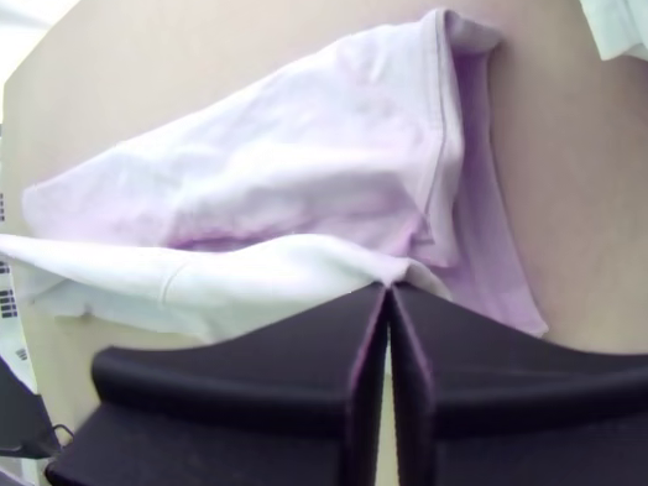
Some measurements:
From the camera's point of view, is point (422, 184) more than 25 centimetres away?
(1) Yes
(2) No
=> (2)
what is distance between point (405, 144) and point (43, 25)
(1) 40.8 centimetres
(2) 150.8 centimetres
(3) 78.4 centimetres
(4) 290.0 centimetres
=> (3)
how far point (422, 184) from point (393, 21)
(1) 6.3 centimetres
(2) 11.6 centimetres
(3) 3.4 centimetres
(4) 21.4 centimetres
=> (2)
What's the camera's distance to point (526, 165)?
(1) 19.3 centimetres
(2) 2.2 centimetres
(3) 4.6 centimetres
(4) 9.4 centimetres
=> (1)
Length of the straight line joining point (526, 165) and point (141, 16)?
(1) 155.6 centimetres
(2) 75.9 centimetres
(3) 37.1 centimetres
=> (3)
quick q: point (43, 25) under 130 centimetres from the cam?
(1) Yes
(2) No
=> (1)
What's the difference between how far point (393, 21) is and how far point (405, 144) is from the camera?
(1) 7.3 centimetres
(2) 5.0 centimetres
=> (2)
